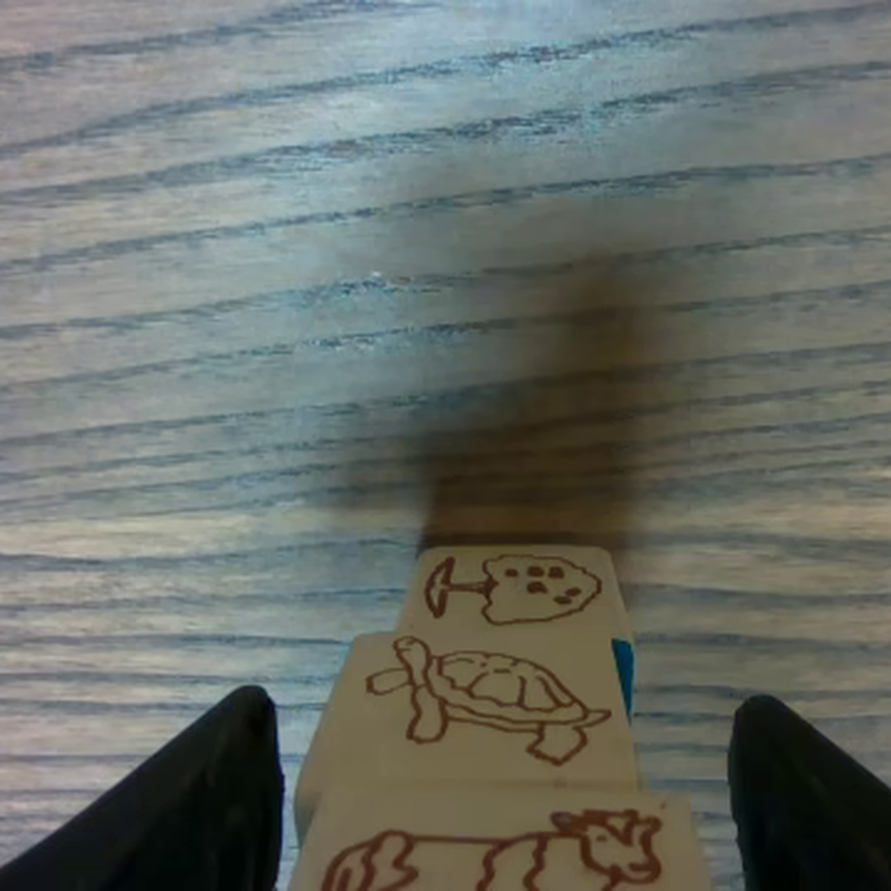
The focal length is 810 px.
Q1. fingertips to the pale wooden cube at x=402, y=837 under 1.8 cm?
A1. No.

